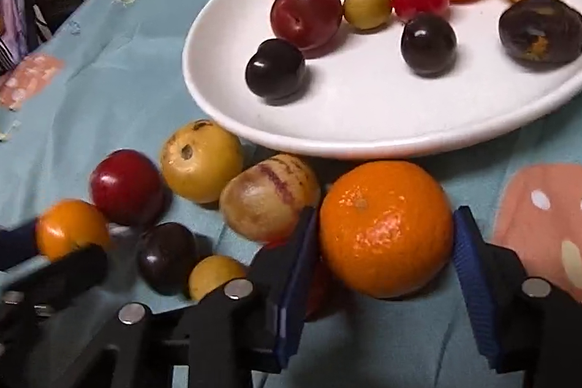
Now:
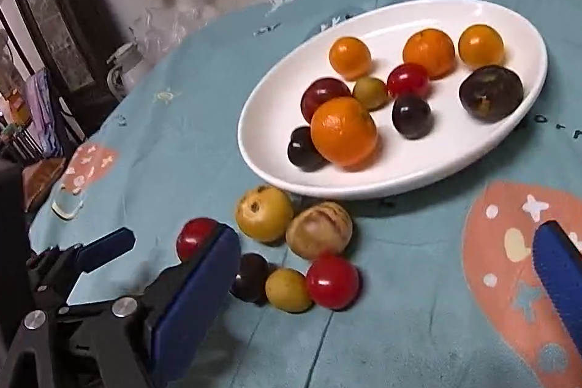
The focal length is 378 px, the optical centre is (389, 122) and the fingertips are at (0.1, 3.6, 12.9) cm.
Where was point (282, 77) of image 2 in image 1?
out of view
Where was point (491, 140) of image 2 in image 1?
[557, 97]
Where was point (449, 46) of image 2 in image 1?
out of view
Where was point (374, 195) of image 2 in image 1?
[360, 156]
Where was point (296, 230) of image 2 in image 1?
[228, 194]
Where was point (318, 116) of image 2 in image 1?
[292, 28]
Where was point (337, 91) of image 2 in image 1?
out of view
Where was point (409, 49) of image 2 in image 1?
out of view
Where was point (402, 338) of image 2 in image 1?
out of view
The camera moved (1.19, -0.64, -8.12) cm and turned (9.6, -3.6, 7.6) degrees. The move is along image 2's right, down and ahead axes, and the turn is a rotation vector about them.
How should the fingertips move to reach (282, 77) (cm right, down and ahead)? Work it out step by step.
In image 1: out of view, so can't triangulate
Depth by eye: about 36.3 cm
Right of the camera: about -10.6 cm
Down from the camera: about -4.4 cm
Offset = (right, down, depth) - fingertips = (-10.6, -4.4, 36.3) - (0.1, 3.6, 12.9) = (-10.7, -8.0, 23.4) cm
Would closing now pinch that exact spot? no
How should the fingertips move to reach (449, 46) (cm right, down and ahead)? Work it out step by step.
In image 1: out of view, so can't triangulate
Depth by eye: about 30.5 cm
Right of the camera: about 5.0 cm
Down from the camera: about -6.3 cm
Offset = (right, down, depth) - fingertips = (5.0, -6.3, 30.5) - (0.1, 3.6, 12.9) = (4.9, -9.9, 17.6) cm
Would closing now pinch that exact spot? no
